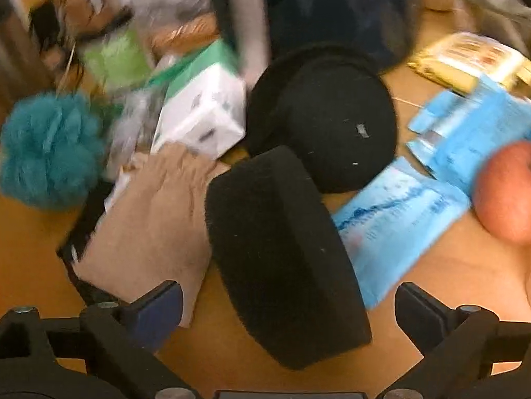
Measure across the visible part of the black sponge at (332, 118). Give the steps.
Physical span ≈ 13.9 cm
Edges: (259, 80), (395, 151)
Apparent span = √((395 − 259)² + (151 − 80)²) = 153 px
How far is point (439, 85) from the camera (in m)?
0.415
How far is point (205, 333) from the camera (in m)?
0.274
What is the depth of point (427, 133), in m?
0.339
